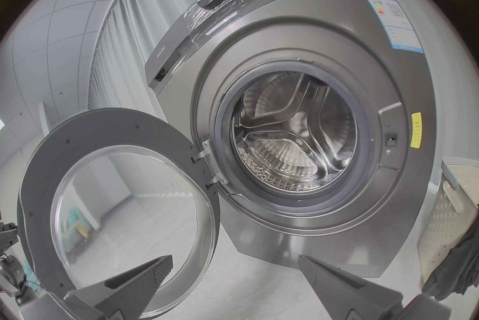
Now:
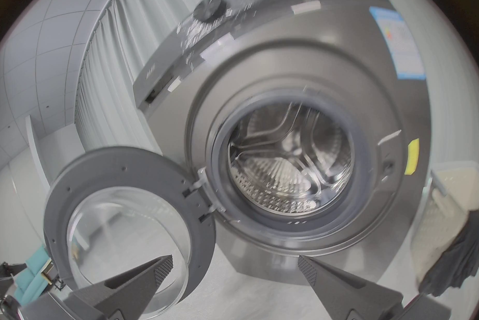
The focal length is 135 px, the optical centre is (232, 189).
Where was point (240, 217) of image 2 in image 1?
[242, 191]
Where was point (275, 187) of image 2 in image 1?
[282, 170]
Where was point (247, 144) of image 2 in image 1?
[254, 125]
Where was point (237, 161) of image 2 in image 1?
[245, 142]
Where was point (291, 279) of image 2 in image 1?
[291, 262]
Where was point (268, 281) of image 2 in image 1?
[268, 263]
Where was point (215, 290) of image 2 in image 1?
[216, 270]
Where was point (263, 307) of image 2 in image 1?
[261, 289]
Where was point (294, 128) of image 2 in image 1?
[302, 110]
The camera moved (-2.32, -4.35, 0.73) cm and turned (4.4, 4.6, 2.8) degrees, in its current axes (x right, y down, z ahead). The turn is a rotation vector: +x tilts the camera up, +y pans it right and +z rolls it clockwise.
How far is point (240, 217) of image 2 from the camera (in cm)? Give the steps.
Match in image 1: (242, 191)
Lens distortion: small
With the camera's turn undone = (242, 191) rotated by (-4.4, -4.6, -2.8) degrees = (232, 201)
Parallax in y = 201 - 217 = -16 px
Pixels from centre = 201 - 189 = 12 px
Depth = (focal length * move down - pixels from centre * move ahead) / parallax = (135 * (-4.35) - 12 * 0.73) / (-16) = (-587.25 - 8.76) / (-16) = -596.01 / (-16) = 37.3 cm
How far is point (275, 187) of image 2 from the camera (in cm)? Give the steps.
Match in image 1: (282, 170)
Lens distortion: small
With the camera's turn undone = (282, 170) rotated by (-4.4, -4.6, -2.8) degrees = (269, 179)
Parallax in y = 179 - 187 = -8 px, too small to triangulate
Depth: about 53.0 cm
